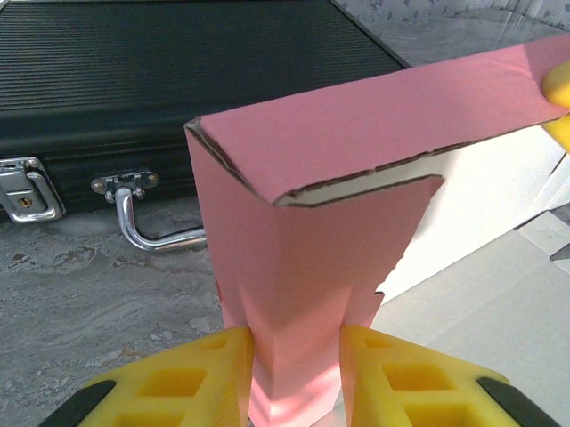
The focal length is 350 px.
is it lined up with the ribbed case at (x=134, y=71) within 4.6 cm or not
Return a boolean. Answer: False
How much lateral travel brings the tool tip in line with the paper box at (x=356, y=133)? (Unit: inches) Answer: 0.4 in right
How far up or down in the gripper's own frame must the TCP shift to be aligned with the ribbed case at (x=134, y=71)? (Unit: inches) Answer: 2.3 in up
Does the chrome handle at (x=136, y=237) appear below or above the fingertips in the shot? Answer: Above
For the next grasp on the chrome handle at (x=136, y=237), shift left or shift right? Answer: Left
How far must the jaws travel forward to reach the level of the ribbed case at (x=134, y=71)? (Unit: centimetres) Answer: 15.8 cm
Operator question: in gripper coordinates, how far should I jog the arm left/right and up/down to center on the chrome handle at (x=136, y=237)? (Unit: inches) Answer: 3.4 in left / 0.8 in down
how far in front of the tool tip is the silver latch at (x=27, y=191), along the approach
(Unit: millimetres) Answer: 96 mm
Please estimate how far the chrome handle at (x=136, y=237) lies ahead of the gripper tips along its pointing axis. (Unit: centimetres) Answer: 9.5 cm
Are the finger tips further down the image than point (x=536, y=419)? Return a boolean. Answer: False
